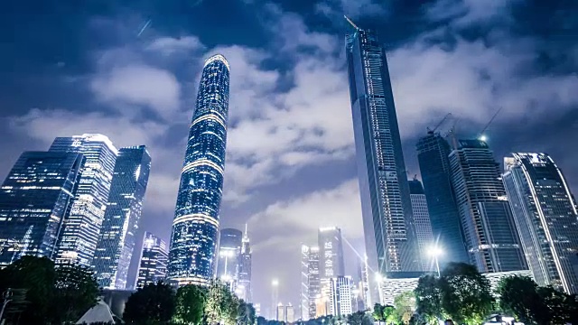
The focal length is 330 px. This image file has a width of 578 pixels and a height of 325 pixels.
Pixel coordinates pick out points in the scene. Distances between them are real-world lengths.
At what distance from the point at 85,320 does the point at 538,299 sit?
2828 inches

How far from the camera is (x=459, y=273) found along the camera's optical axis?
6394cm

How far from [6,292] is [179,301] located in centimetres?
3511

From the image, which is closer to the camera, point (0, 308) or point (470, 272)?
point (0, 308)

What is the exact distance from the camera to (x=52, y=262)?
159ft

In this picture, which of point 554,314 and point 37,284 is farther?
point 554,314

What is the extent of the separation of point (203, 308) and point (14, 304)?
37.0 metres

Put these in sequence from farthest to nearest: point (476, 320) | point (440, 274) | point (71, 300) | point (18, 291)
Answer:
point (440, 274), point (476, 320), point (71, 300), point (18, 291)

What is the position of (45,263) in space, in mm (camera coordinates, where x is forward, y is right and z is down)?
(46156, -34074, 14098)

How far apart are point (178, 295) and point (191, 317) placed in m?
6.36

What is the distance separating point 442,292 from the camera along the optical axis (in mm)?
63875

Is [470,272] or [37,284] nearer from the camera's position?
[37,284]

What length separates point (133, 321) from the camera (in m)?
57.5

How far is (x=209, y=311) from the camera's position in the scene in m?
73.7

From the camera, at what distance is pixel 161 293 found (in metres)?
61.6

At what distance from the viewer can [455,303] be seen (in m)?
59.7

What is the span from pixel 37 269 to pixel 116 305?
115 feet

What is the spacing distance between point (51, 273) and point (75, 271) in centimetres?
692

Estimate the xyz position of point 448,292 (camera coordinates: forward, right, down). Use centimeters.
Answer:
(6228, 3011, 2448)

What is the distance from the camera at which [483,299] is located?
58469 millimetres

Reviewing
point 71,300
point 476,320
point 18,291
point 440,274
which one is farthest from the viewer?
point 440,274

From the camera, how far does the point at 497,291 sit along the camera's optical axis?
59.9m

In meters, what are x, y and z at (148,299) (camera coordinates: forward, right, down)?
(59.97, -25.54, 24.89)
